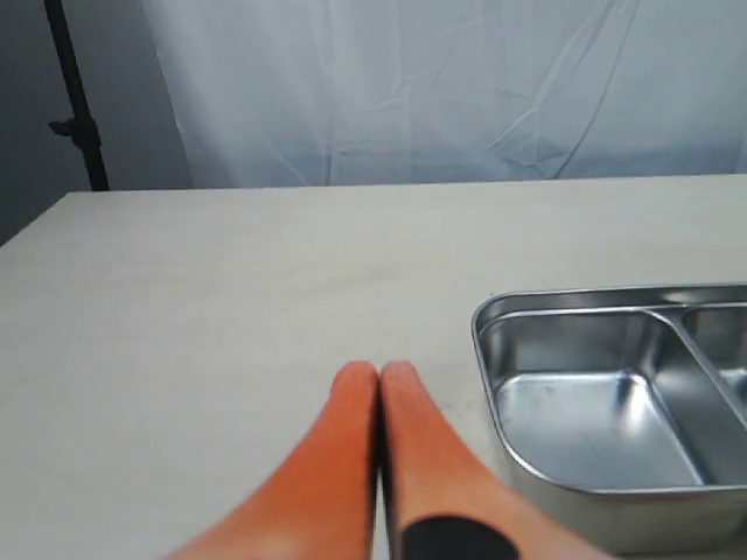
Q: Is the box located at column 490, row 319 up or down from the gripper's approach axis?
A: down
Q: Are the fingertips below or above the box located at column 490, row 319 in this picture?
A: below
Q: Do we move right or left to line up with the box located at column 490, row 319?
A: right
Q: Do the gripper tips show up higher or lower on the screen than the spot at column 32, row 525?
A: higher
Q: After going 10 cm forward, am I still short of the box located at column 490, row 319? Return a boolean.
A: true
